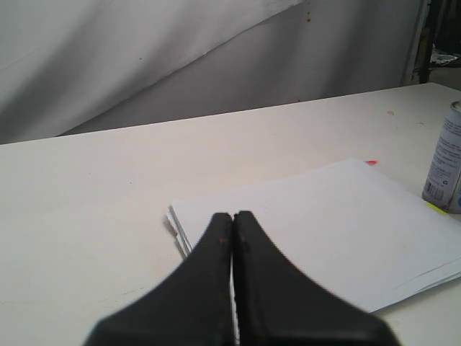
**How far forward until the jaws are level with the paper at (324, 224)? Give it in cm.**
27.4 cm

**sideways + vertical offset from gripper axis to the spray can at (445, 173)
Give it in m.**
0.269 m right, 0.105 m down

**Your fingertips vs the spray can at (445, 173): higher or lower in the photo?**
lower

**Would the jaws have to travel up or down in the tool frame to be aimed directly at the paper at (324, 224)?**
down

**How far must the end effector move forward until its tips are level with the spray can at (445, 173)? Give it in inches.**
12.3 in

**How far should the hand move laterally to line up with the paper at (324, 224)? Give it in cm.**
11.3 cm right

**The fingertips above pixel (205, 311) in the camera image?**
yes

